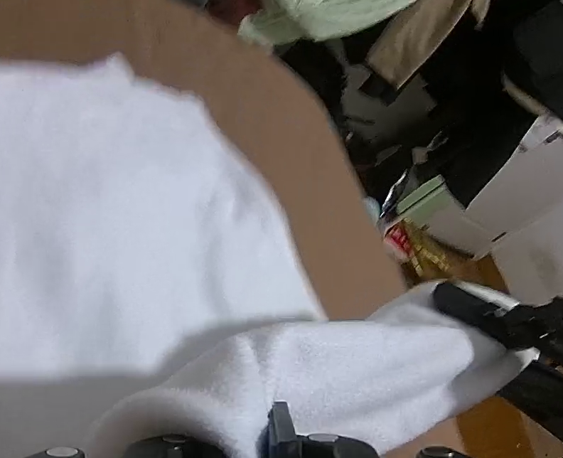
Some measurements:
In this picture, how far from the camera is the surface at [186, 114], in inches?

around 17.6 inches

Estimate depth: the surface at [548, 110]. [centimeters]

around 123.2 centimeters

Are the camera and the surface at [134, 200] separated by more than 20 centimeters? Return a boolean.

true

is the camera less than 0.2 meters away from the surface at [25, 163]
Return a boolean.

false

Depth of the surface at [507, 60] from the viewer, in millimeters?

around 1212 millimeters

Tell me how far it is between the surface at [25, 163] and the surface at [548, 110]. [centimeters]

around 129.4 centimeters

